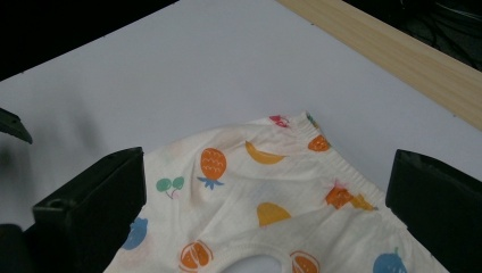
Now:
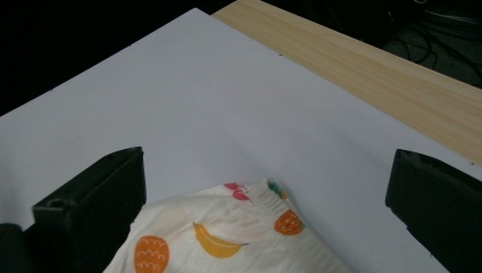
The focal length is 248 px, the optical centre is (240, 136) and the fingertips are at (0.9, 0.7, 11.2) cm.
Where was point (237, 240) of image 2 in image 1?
[280, 154]
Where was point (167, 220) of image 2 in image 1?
[226, 137]
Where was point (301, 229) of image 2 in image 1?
[328, 147]
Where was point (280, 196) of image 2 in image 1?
[314, 125]
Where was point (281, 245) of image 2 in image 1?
[313, 157]
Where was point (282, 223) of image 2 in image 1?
[314, 144]
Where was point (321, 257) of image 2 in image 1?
[341, 165]
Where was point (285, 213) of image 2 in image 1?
[317, 137]
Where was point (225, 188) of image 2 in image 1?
[270, 119]
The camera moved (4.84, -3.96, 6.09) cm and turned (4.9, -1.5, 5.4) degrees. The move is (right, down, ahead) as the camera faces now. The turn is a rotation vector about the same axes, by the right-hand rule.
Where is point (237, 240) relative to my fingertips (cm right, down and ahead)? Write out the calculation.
Match in image 1: (280, 154)
Lens distortion: small
Corrected for the turn = (280, 154) rotated by (-4.9, 1.5, -5.4) degrees = (290, 171)
Shift in y = 171 - 240 = -69 px
Pixels from centre = 171 - 136 = 35 px
Depth = (focal length * move down - pixels from centre * move ahead) / shift = (248 * (-3.96) - 35 * 6.09) / (-69) = (-982.08 - 213.15) / (-69) = -1195.23 / (-69) = 17.3 cm
Right of the camera = (x - centre x) * depth / focal length = (237 - 240) * 17.3 / 248 = -0.2 cm
Down from the camera = (y - centre y) * depth / focal length = (240 - 136) * 17.3 / 248 = 7.3 cm
Offset = (right, down, depth) - fingertips = (-0.2, 7.3, 17.3) - (0.9, 0.7, 11.2) = (-1.1, 6.6, 6.1) cm
Would the fingertips close on that exact spot? no
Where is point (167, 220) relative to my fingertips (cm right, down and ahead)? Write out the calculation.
Match in image 1: (226, 137)
Lens distortion: small
Corrected for the turn = (226, 137) rotated by (-4.9, 1.5, -5.4) degrees = (234, 159)
Shift in x = 234 - 167 = 67 px
Pixels from centre = 234 - 240 = -6 px
Depth = (focal length * move right - pixels from centre * move ahead) / shift = (248 * 4.84 - (-6) * 6.09) / 67 = (1200.32 - (-36.54)) / 67 = 1236.86 / 67 = 18.5 cm
Right of the camera = (x - centre x) * depth / focal length = (167 - 240) * 18.5 / 248 = -5.4 cm
Down from the camera = (y - centre y) * depth / focal length = (220 - 136) * 18.5 / 248 = 6.3 cm
Offset = (right, down, depth) - fingertips = (-5.4, 6.3, 18.5) - (0.9, 0.7, 11.2) = (-6.3, 5.6, 7.3) cm
Would the fingertips close on that exact spot? no
